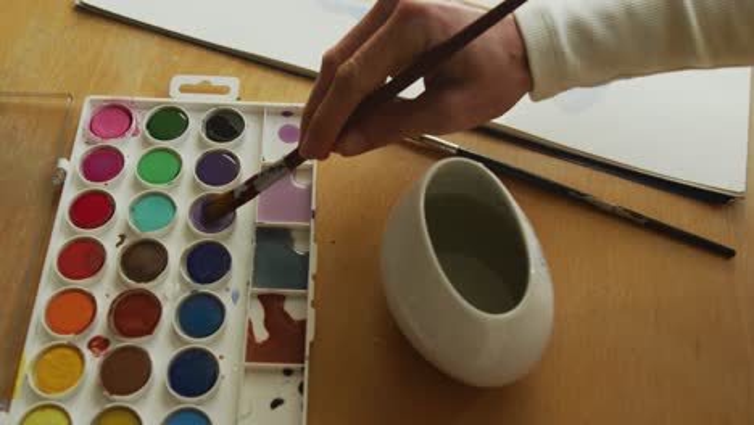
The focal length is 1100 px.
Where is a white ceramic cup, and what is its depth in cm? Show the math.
Pixel: (468, 276)
Edge pixels: (432, 166), (501, 385)
Span in the image = √((501 - 432)² + (385 - 166)²) = 230 px
Physical span ≈ 10.6 cm
Distance from the camera = focal length · physical span / span in the image = 1100 · 10.6 / 230 = 50.7 cm
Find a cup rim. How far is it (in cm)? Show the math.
Pixel: (432, 248)
Edge pixels: (443, 160), (500, 317)
Span in the image = √((500 - 443)² + (317 - 160)²) = 167 px
Physical span ≈ 7.7 cm
Distance from the camera = focal length · physical span / span in the image = 1100 · 7.7 / 167 = 50.7 cm
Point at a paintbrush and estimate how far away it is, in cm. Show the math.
Pixel: (575, 197)
Edge pixels: (405, 139), (733, 255)
Span in the image = √((733 - 405)² + (255 - 139)²) = 348 px
Physical span ≈ 18.2 cm
Distance from the camera = focal length · physical span / span in the image = 1100 · 18.2 / 348 = 57.5 cm
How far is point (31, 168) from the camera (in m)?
0.575
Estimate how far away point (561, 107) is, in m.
0.610
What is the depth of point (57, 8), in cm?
62.2
